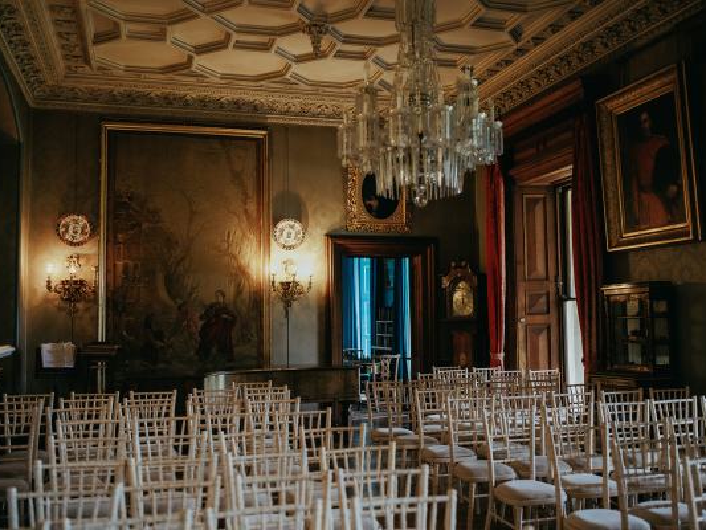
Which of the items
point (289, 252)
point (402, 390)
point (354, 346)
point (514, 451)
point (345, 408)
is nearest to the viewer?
point (514, 451)

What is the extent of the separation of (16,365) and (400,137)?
6.25m

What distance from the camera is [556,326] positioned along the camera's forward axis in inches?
406

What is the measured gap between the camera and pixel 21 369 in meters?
9.64

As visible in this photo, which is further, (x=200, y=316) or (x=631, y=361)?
(x=200, y=316)

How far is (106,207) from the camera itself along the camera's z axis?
1035 cm

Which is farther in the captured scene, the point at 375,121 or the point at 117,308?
the point at 117,308

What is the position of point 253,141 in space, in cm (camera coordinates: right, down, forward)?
(-147, -183, 1106)

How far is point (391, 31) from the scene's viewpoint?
8716 mm

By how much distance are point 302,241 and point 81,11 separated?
4.47m

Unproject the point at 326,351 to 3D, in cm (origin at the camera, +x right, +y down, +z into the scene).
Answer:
(-39, 128, 1104)

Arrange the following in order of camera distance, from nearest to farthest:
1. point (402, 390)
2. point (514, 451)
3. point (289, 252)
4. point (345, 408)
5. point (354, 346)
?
point (514, 451), point (402, 390), point (345, 408), point (289, 252), point (354, 346)

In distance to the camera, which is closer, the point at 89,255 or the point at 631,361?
the point at 631,361

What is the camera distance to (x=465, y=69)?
600cm

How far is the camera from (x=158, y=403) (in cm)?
558

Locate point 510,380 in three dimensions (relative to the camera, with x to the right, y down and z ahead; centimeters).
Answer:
(164, 121, 779)

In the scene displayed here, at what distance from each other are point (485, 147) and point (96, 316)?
6.37 m

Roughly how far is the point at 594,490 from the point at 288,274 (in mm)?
6756

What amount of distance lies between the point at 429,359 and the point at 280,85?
4672 mm

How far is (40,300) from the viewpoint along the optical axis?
1011cm

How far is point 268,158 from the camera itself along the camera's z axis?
36.2 feet

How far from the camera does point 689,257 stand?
7.14m

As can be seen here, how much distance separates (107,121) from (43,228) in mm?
1729
